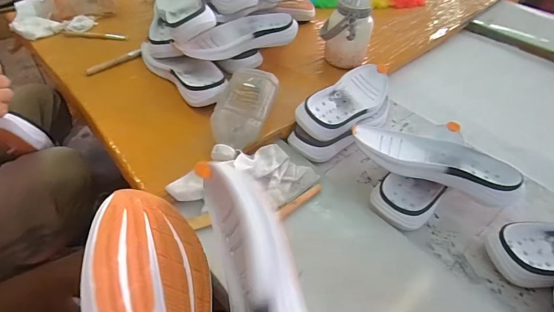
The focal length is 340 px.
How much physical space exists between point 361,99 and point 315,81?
0.464 ft

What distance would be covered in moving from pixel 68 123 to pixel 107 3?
1.091 feet

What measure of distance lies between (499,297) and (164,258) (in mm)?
468

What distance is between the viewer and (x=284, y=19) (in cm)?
77.6

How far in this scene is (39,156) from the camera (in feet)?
1.994

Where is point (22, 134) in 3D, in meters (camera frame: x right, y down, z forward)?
(-0.430, -0.037, 0.579)

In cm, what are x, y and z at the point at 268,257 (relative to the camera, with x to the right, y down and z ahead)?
(-0.7, 8.2, 27.1)

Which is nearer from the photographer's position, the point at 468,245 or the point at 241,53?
the point at 468,245

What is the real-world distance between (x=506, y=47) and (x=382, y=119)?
0.523 metres

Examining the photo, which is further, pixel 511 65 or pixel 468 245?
pixel 511 65

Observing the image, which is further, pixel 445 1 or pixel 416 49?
pixel 445 1

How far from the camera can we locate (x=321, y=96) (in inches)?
25.95

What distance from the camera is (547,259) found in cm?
47.3

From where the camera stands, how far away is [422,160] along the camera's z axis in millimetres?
556

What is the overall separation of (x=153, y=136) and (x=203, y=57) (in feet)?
0.656

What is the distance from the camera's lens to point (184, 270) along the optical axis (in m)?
0.299

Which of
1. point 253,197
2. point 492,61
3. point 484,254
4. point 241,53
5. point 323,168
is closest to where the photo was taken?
point 253,197

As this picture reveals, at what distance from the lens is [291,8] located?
909 mm

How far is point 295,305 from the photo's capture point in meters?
0.260

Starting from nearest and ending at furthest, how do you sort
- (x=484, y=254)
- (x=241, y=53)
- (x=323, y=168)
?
(x=484, y=254) < (x=323, y=168) < (x=241, y=53)

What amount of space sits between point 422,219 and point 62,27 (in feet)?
3.045

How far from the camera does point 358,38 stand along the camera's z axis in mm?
746

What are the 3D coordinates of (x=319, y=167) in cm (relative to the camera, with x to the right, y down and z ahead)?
(7.8, 2.1, 61.3)
